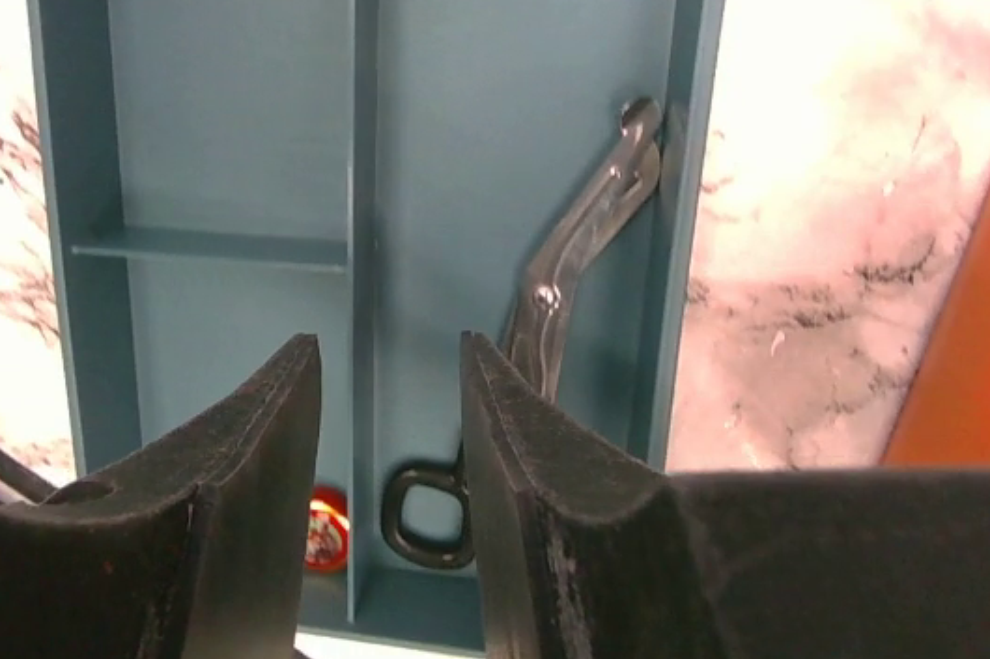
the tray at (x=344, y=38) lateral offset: Left by 1.2cm.
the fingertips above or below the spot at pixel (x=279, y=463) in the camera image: Above.
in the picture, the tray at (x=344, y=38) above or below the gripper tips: Above.
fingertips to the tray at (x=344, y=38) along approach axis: 8.3cm.
